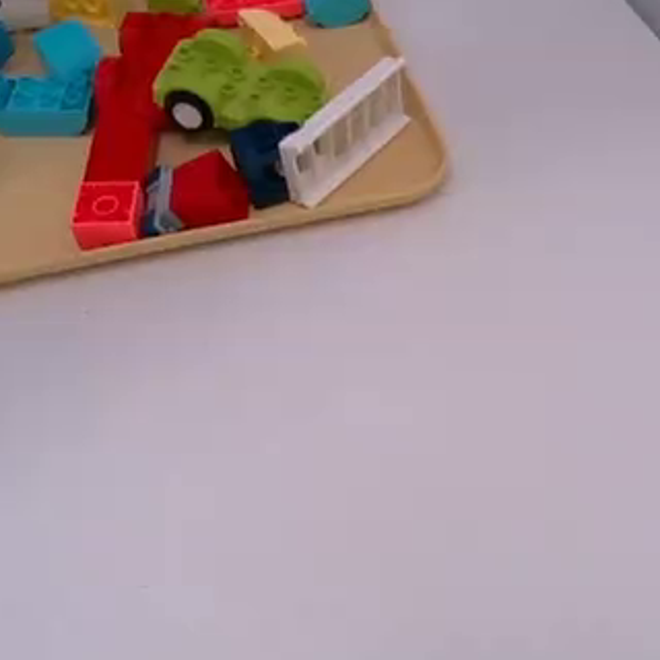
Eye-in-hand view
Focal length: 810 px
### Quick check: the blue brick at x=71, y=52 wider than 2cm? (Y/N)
Y.

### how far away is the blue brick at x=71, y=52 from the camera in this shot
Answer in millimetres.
~489mm.

